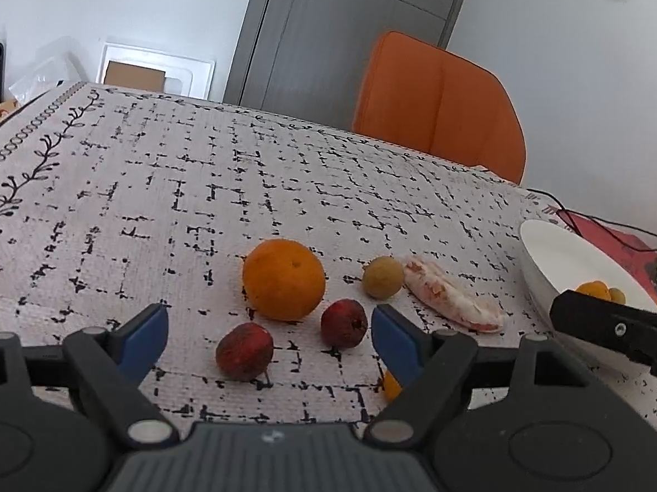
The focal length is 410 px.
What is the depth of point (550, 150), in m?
1.049
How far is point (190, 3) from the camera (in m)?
1.466
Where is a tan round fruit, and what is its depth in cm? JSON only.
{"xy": [382, 277], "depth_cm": 24.1}
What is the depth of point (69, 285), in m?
0.182
